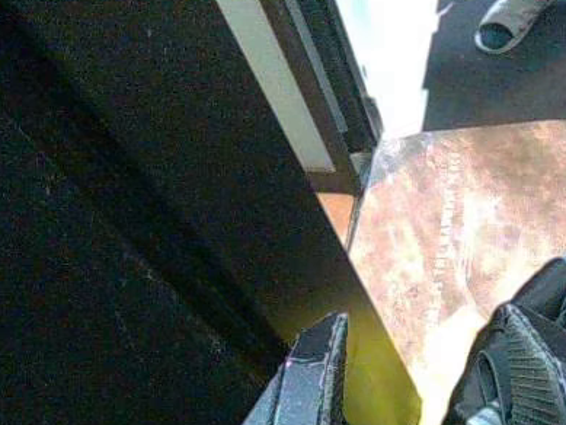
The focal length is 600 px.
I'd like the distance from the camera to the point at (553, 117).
102.4 cm

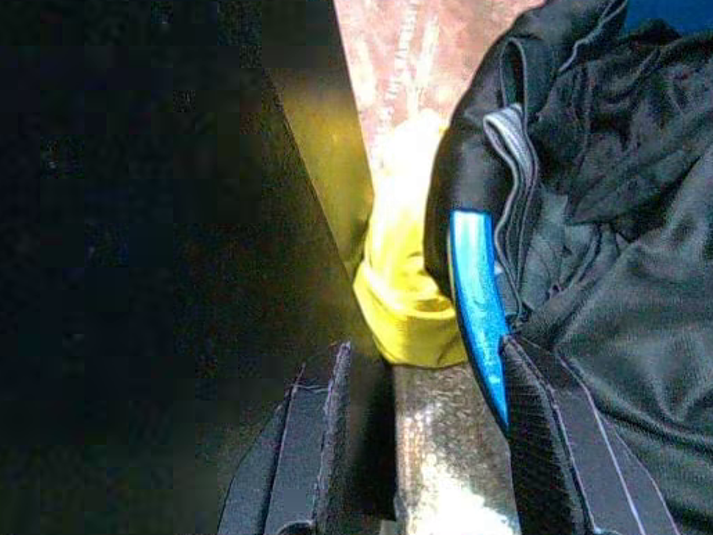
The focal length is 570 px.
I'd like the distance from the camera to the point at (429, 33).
89.4 cm

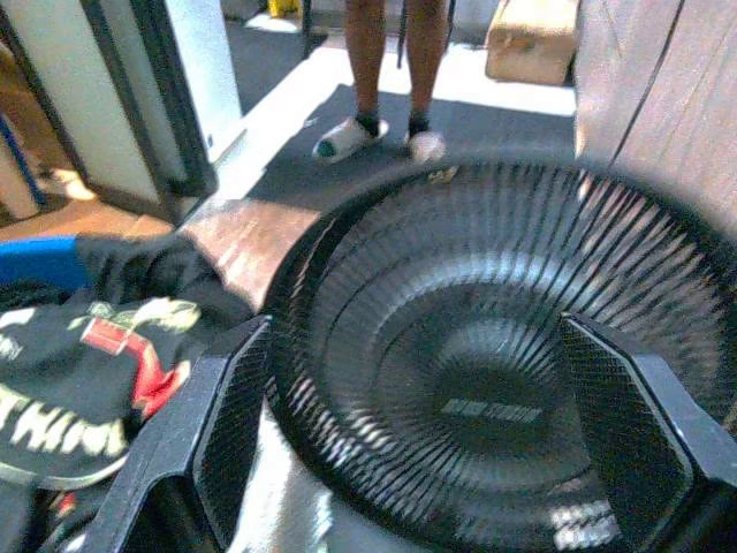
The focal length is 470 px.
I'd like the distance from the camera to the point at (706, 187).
55.1 cm

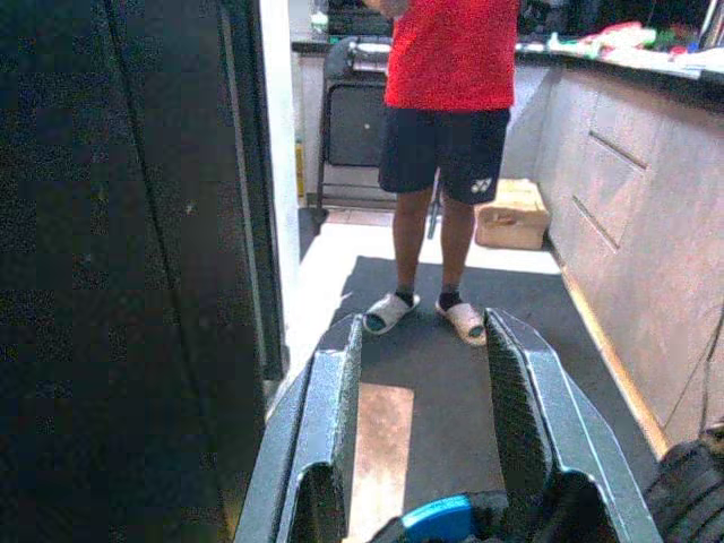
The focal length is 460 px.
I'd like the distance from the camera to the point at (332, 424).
7.4 cm

